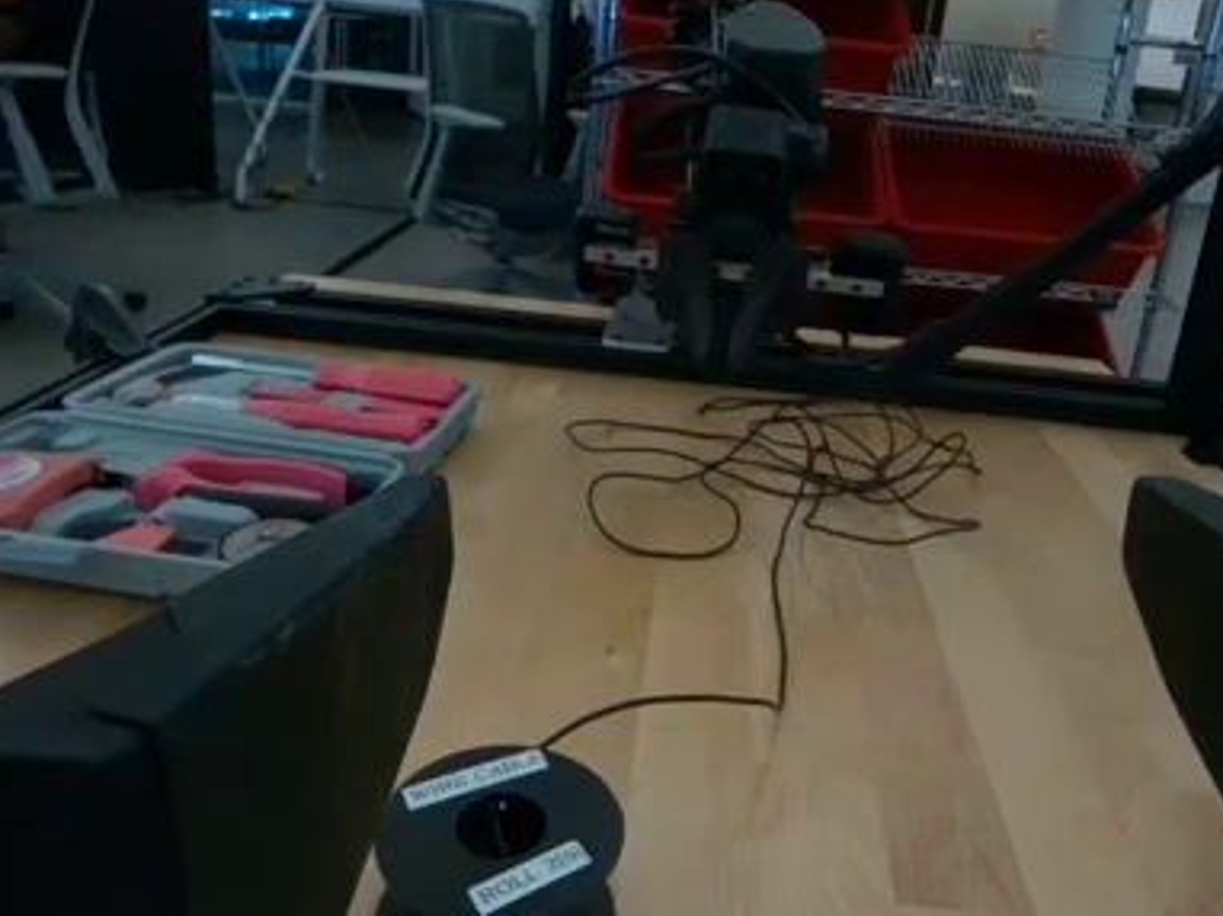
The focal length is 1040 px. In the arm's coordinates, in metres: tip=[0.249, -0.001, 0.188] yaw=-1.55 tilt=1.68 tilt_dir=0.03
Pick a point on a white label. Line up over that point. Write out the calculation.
White label: pixel (565, 856)
Going straight down, the gripper lands: below the image
Error right in the image ≈ -0.031 m
Error up in the image ≈ 0.136 m
Image right, in the arm's axes = (cos(yaw), sin(yaw)) = (cos(-1.55), sin(-1.55)) = (0.021, -1.000)
Image up, in the arm's axes = (-sin(yaw), cos(yaw)) = (1.000, 0.021)
Move = error right · image right + error up · image up = -0.031 · (0.021, -1.000) + 0.136 · (1.000, 0.021) = (0.135, 0.034) m
Goal = tip + move = (0.249, -0.001) + (0.135, 0.034) = (0.384, 0.033) m
Distance to move = √(0.135² + 0.034²) = 0.139 m
Lined up before the move (within 0.02 m)? 0.139 ≥ 0.02, so no
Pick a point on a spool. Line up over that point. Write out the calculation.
Spool: pixel (501, 834)
Going straight down, the gripper lands: below the image
Error right in the image ≈ -0.051 m
Error up in the image ≈ 0.144 m
Image right, in the arm's axes = (cos(yaw), sin(yaw)) = (cos(-1.55), sin(-1.55)) = (0.021, -1.000)
Image up, in the arm's axes = (-sin(yaw), cos(yaw)) = (1.000, 0.021)
Move = error right · image right + error up · image up = -0.051 · (0.021, -1.000) + 0.144 · (1.000, 0.021) = (0.143, 0.054) m
Goal = tip + move = (0.249, -0.001) + (0.143, 0.054) = (0.392, 0.053) m
Distance to move = √(0.143² + 0.054²) = 0.153 m
Lined up before the move (within 0.02 m)? 0.153 ≥ 0.02, so no
